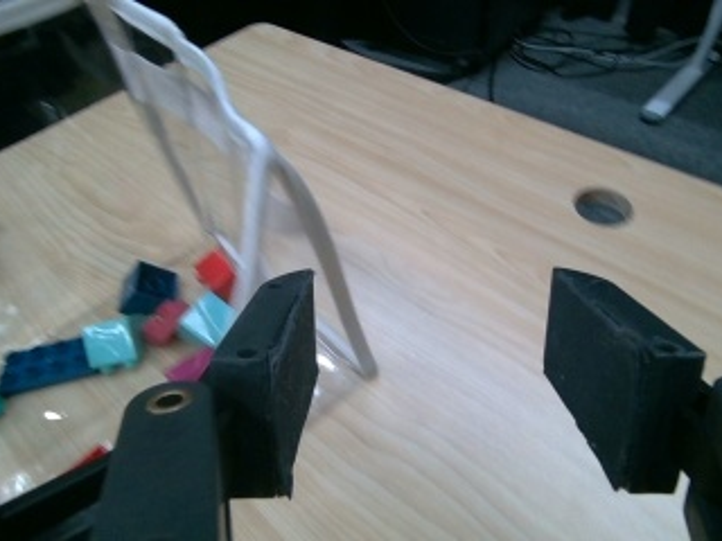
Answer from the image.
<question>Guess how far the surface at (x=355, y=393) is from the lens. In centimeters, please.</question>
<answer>32.7 cm.</answer>
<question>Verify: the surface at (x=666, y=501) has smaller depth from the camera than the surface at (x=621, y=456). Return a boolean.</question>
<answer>False</answer>
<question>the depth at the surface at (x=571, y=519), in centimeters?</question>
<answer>26.4 cm.</answer>
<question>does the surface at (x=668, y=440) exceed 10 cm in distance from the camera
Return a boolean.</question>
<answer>False</answer>
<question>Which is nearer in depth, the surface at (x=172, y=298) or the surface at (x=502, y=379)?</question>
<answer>The surface at (x=502, y=379).</answer>
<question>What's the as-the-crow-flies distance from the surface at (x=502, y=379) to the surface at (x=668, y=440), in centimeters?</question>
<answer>26.4 cm.</answer>
